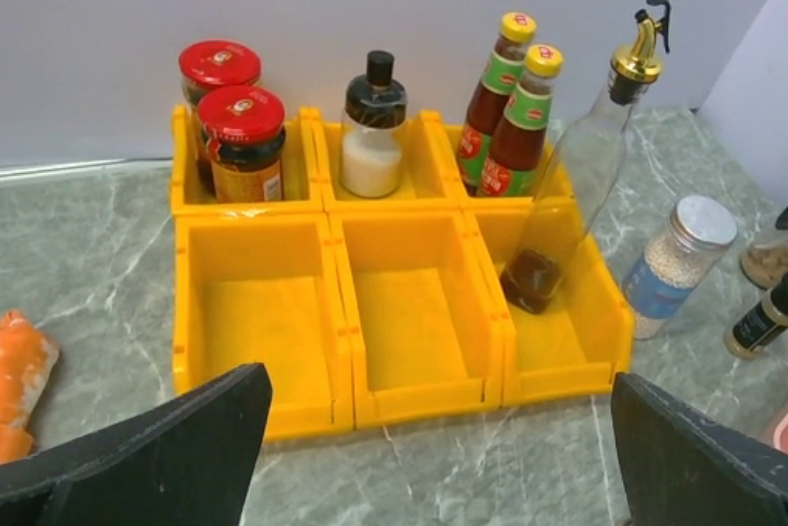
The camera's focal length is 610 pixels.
the red-capped jar near (240, 115) left/right of gripper ... left
end effector tip to the tray near (370, 307) distance ... 42.3 centimeters
the red-capped jar near (240, 115) distance along gripper axis ... 33.5 centimeters
